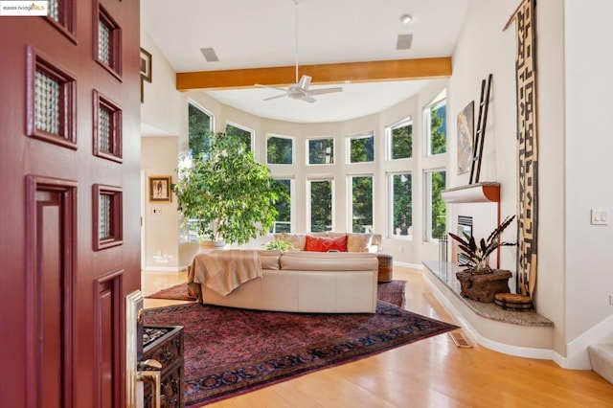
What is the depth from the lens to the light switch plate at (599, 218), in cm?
276.6
